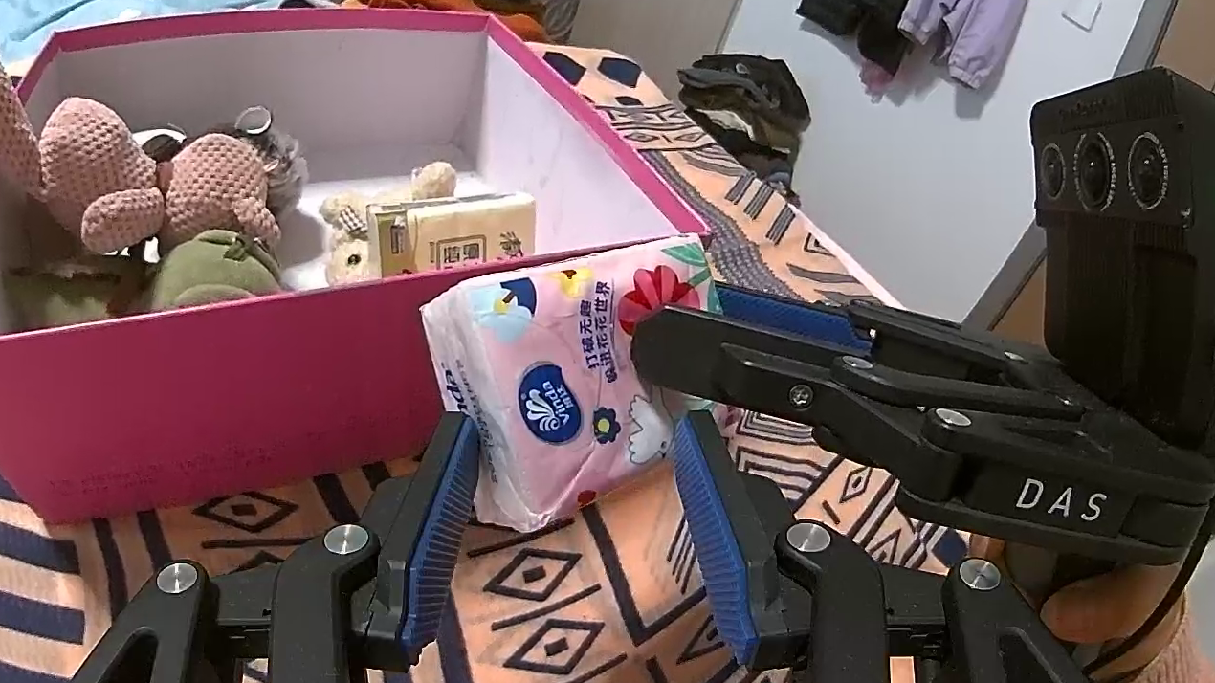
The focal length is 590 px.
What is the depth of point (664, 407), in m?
0.131
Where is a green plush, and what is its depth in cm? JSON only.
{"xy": [214, 267], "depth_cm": 19.5}
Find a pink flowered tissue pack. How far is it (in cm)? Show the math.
Pixel: (568, 368)
Endpoints: (557, 264), (616, 487)
Size in the image = √((616 - 557)² + (487 - 264)²) = 231 px
Real size ≈ 4.9 cm
Distance from the camera = focal length × real size / size in the image = 590 × 4.9 / 231 = 12.5 cm
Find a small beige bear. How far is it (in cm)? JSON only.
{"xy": [346, 224], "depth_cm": 28.7}
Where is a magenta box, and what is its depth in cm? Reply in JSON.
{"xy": [195, 397], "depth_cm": 14.9}
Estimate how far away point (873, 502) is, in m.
0.283
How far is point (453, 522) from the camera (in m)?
0.094
